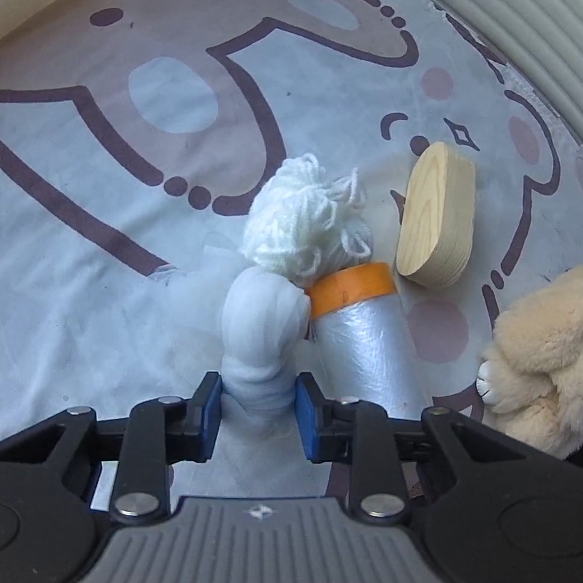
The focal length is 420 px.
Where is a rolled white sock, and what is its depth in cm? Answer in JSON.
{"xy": [261, 326], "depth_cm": 13.5}
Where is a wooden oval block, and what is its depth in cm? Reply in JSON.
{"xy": [437, 225], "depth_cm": 20.8}
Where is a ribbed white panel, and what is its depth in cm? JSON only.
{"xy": [540, 19], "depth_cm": 27.8}
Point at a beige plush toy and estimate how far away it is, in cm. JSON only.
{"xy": [557, 353], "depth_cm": 19.2}
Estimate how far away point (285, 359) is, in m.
0.14
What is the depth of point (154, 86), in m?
0.23
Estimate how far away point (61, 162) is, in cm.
20.4
